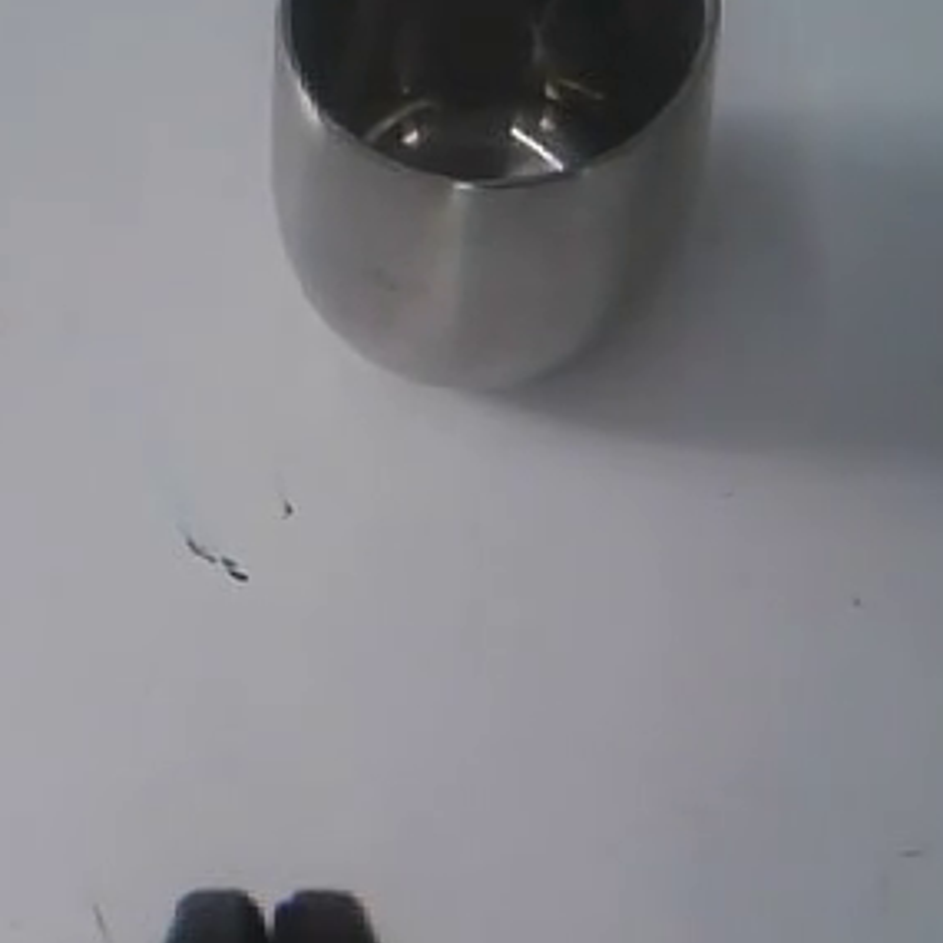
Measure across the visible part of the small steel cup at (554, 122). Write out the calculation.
True size ≈ 6.7 cm
Edge pixels: (276, 122), (706, 122)
Apparent size = 706 - 276 = 430 px
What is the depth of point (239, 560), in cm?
30.8
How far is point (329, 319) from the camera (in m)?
0.30
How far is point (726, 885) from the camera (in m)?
0.28
